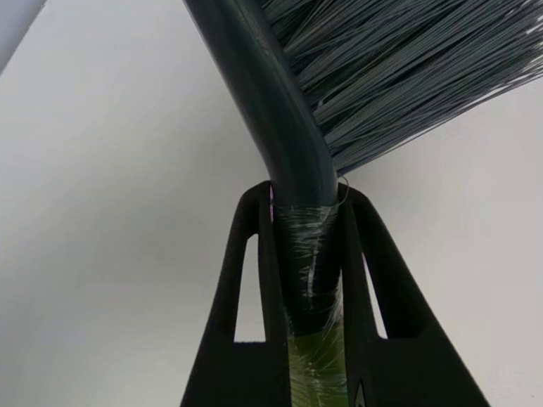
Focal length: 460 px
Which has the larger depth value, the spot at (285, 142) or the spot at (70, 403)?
the spot at (70, 403)

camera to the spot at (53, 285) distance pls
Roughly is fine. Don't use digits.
twenty-nine centimetres

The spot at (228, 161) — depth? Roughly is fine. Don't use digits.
twenty-nine centimetres

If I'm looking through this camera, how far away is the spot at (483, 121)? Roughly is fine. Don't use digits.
twenty-six centimetres

